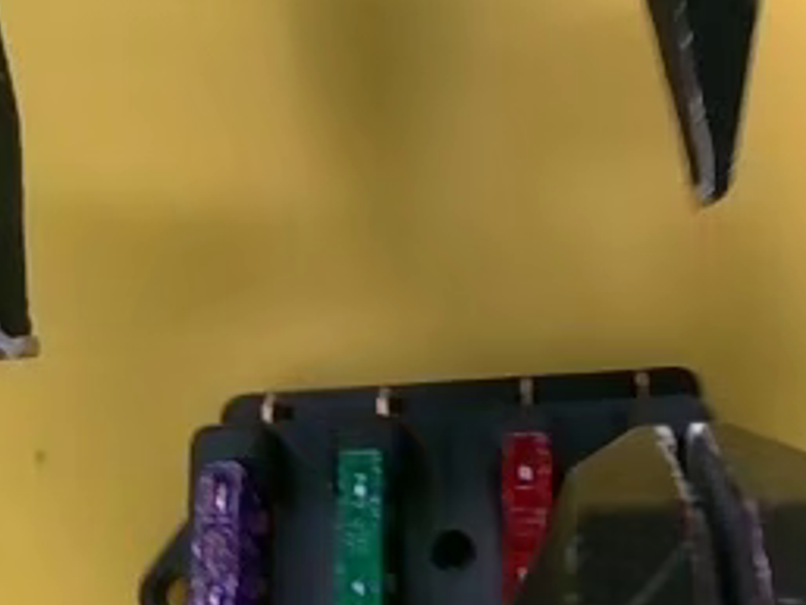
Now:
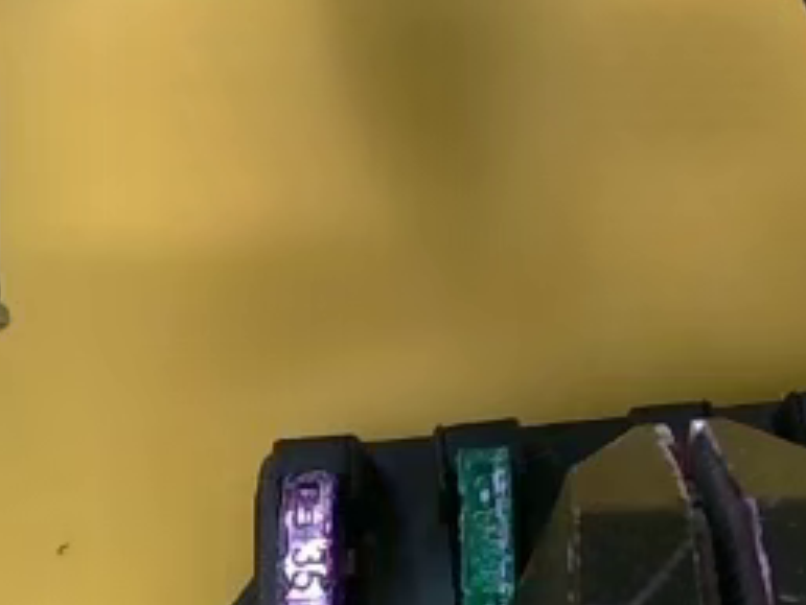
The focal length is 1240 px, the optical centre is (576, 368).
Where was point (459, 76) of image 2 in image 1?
[404, 61]
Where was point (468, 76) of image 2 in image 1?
[412, 62]
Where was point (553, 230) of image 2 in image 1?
[475, 215]
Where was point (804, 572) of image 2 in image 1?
on the gripper
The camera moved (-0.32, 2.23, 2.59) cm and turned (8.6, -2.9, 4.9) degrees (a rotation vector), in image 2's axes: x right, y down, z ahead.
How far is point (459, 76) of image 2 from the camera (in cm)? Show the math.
In image 1: (404, 61)
Lens distortion: small
With the camera's turn undone = (404, 61) rotated by (-8.6, 2.9, -4.9) degrees = (454, 266)
Shift in y = 266 - 76 = 190 px
Pixels from centre = 266 - 368 = -102 px
Depth = (focal length * move down - pixels from centre * move ahead) / shift = (1240 * 2.23 - (-102) * 2.59) / 190 = (2765.2 - (-264.18)) / 190 = 3029.38 / 190 = 15.9 cm
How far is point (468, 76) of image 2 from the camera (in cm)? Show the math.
In image 1: (412, 62)
Lens distortion: small
With the camera's turn undone = (412, 62) rotated by (-8.6, 2.9, -4.9) degrees = (462, 267)
Shift in y = 267 - 76 = 191 px
Pixels from centre = 267 - 368 = -101 px
Depth = (focal length * move down - pixels from centre * move ahead) / shift = (1240 * 2.23 - (-101) * 2.59) / 191 = (2765.2 - (-261.59)) / 191 = 3026.79 / 191 = 15.8 cm
